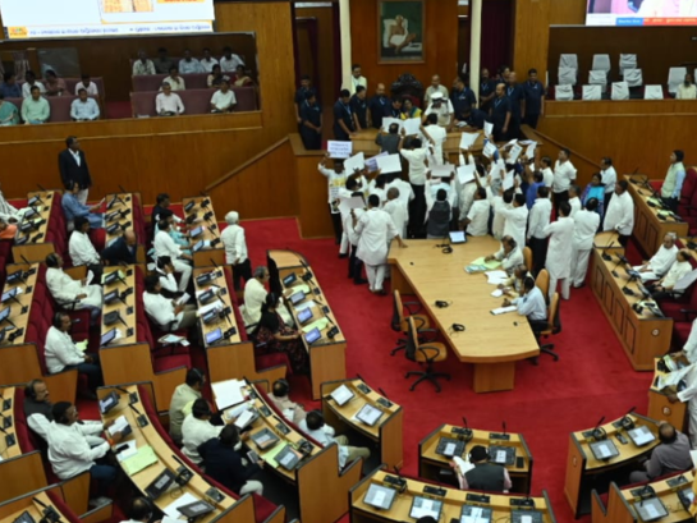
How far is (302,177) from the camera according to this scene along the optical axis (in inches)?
559

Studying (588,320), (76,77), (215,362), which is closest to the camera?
(215,362)

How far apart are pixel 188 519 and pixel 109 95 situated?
13482mm

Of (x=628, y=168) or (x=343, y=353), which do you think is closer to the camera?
(x=343, y=353)

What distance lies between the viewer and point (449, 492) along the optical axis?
7.46m

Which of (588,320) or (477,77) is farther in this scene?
(477,77)

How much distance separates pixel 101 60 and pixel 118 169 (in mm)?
4096

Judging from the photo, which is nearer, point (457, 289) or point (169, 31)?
point (457, 289)

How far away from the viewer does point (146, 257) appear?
12.6 metres

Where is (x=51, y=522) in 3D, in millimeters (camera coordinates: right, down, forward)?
(-2379, 2108, 7065)

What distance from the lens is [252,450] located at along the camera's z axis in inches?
324

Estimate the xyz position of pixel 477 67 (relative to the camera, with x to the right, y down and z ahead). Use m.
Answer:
(2.35, -3.52, 15.06)

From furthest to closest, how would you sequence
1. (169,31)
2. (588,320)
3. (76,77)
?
(76,77) → (169,31) → (588,320)

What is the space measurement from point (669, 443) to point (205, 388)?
17.5 feet

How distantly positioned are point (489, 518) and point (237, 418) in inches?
110

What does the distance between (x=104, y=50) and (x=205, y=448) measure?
12835 millimetres

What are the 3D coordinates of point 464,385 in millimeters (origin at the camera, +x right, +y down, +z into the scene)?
(1445, 1532, 10312)

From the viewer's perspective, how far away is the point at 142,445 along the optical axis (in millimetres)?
8085

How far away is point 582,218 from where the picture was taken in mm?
11555

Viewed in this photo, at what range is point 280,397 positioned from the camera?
28.7 feet

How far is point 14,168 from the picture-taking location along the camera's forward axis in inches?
602

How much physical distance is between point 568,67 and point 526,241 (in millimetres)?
6457

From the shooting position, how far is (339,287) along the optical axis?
508 inches
